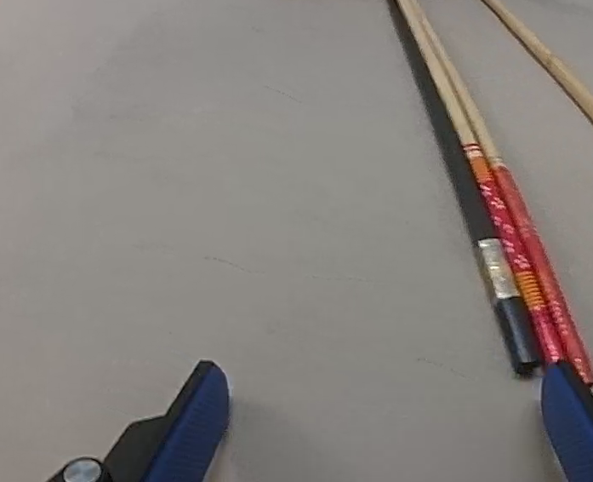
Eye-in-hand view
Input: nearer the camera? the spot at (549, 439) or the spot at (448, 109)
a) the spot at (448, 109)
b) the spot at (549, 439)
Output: b
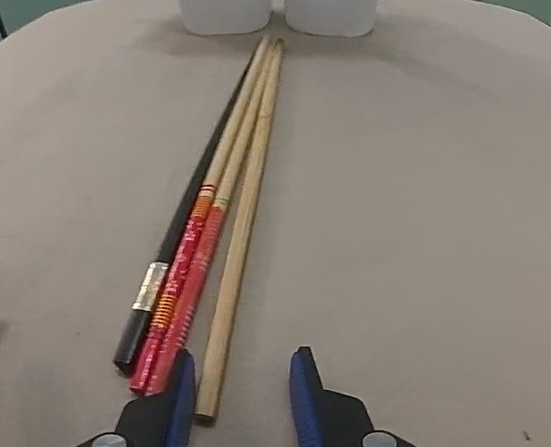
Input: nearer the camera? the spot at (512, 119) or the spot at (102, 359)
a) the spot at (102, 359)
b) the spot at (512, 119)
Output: a
